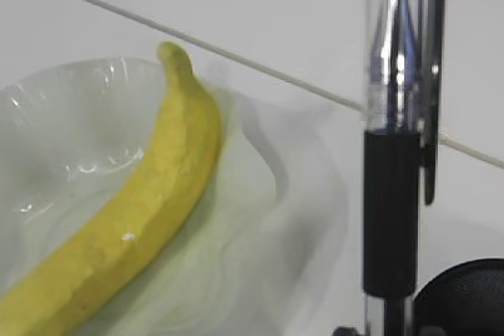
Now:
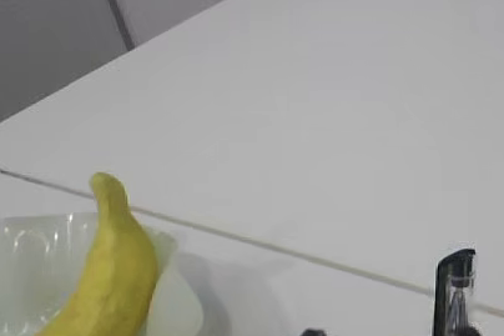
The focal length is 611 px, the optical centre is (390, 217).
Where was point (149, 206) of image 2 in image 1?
[181, 29]
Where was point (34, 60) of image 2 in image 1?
out of view
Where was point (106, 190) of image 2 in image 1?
[175, 63]
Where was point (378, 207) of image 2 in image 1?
hidden
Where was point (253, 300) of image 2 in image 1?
[304, 148]
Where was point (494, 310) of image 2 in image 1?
out of view
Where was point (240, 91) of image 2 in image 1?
out of view
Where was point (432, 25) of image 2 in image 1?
out of view
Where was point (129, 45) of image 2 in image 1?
out of view
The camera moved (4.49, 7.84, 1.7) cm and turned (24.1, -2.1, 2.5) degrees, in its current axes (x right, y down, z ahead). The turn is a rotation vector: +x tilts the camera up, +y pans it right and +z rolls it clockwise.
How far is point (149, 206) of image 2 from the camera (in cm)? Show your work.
Match in image 1: (181, 29)
Lens distortion: small
With the camera's turn undone = (181, 29) rotated by (-24.1, 2.1, -2.5) degrees = (211, 301)
Shift in y = 301 − 206 = 95 px
Pixels from centre = 301 − 217 = 84 px
Depth = (focal length × move down − pixels from centre × move ahead) / shift = (611 × 7.84 − 84 × 1.7) / 95 = (4790.24 − 142.8) / 95 = 4647.44 / 95 = 48.9 cm
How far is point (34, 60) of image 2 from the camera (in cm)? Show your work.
Match in image 1: out of view, so can't triangulate
Estimated depth ≈ 122.1 cm
